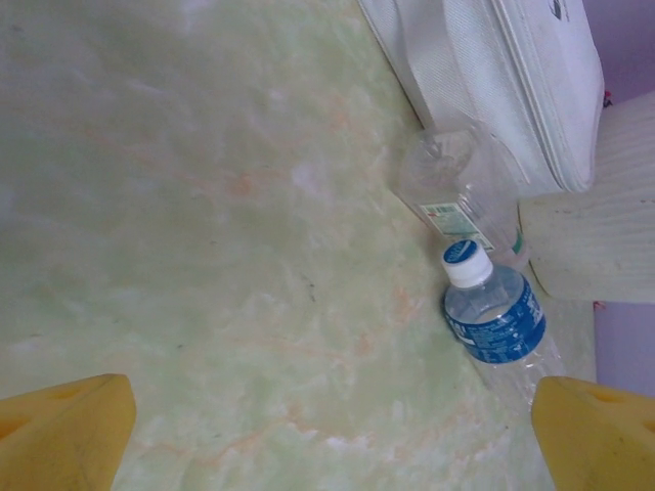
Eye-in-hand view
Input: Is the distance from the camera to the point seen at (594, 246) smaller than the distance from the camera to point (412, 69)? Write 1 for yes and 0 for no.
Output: 0
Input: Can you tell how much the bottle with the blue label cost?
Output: No, I can't tell its price.
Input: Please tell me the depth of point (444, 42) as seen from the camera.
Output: About 25.6 centimeters
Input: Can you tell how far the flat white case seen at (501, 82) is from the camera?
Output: About 26.8 centimeters
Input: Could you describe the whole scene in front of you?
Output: I'm looking at a pale green, marbled surface that is mostly empty on the left. On the right are a clear bottle with a blue label, a clear plastic container, a white zippered case and a whitish ribbed object. My yellow gripper fingers show at the lower left and lower right.
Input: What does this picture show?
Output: It shows a plastic bottle with a white cap and blue label, a clear plastic container and a white fabric case on a marbled green surface, with two yellow gripper fingers at the bottom edge.
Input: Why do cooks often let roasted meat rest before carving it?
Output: Resting helps the meat hold on to its juices when it is cut.
